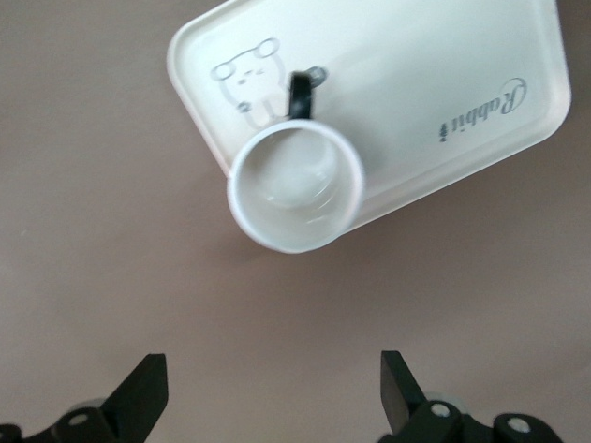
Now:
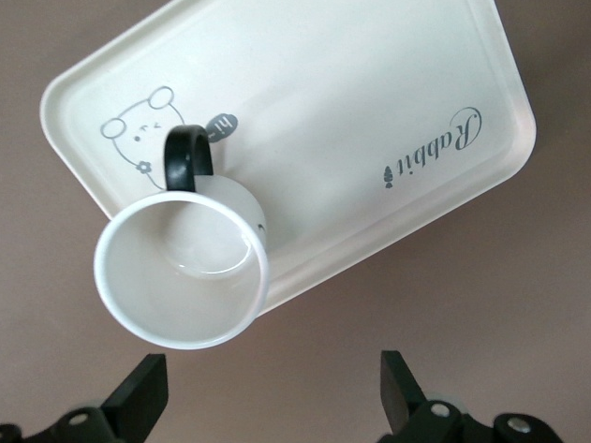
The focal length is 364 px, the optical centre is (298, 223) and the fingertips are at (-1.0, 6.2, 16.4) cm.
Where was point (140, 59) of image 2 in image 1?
[254, 13]
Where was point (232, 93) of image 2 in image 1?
[327, 48]
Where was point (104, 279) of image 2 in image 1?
[237, 192]
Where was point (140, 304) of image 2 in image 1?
[257, 217]
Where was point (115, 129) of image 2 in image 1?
[225, 72]
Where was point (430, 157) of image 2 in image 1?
[479, 118]
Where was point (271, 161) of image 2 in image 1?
[350, 110]
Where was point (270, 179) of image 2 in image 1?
[348, 125]
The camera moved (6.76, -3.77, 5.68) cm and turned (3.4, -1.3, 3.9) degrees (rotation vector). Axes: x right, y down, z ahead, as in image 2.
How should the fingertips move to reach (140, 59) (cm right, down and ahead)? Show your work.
In image 1: (254, 13)
Lens distortion: small
With the camera's turn undone = (254, 13) rotated by (-3.4, 1.3, -3.9) degrees = (251, 44)
Shift in x = 251 - 140 = 111 px
Pixels from centre = 251 - 298 = -47 px
Depth = (focal length * move right - pixels from centre * move ahead) / shift = (364 * 6.76 - (-47) * 5.68) / 111 = (2460.64 - (-266.96)) / 111 = 2727.6 / 111 = 24.6 cm
Right of the camera ≈ -10.8 cm
Down from the camera ≈ -11.2 cm
Offset = (right, down, depth) - fingertips = (-10.8, -11.2, 24.6) - (-1.0, 6.2, 16.4) = (-9.8, -17.4, 8.2) cm
If I closed now, would that point be between the fingertips? no
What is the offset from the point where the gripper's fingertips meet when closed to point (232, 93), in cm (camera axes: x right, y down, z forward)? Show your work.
In image 1: (327, 48)
Lens distortion: small
With the camera's turn undone = (327, 48) rotated by (-3.4, 1.3, -3.9) degrees = (323, 72)
Shift in x = 323 - 232 = 91 px
Pixels from centre = 323 - 298 = 25 px
Depth = (focal length * move right - pixels from centre * move ahead) / shift = (364 * 6.76 - 25 * 5.68) / 91 = (2460.64 - 142) / 91 = 2318.64 / 91 = 25.5 cm
Right of the camera = (x - centre x) * depth / focal length = (232 - 298) * 25.5 / 364 = -4.6 cm
Down from the camera = (y - centre y) * depth / focal length = (93 - 223) * 25.5 / 364 = -9.1 cm
Offset = (right, down, depth) - fingertips = (-4.6, -9.1, 25.5) - (-1.0, 6.2, 16.4) = (-3.6, -15.3, 9.1) cm
If I closed now, would that point be between the fingertips? no
